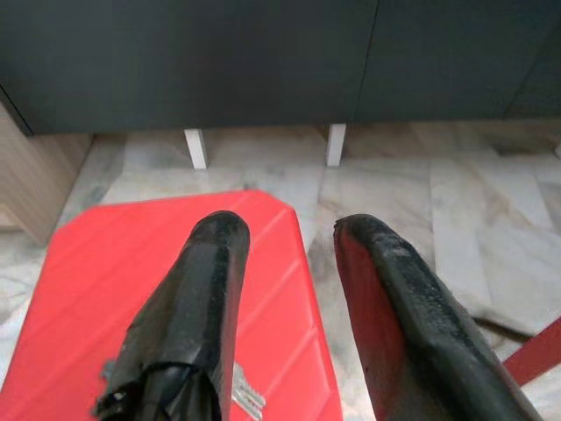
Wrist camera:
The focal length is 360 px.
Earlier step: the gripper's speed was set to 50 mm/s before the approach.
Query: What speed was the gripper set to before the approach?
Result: The gripper's speed was set to 50 mm/s.
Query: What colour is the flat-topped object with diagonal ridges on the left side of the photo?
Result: Red
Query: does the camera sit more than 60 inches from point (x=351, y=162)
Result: No.
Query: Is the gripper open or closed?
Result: Open
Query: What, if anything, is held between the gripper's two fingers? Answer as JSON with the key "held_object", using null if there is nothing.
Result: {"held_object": null}
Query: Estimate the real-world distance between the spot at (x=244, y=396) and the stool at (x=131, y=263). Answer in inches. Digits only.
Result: 6.5
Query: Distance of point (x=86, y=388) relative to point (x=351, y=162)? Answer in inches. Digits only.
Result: 36.7
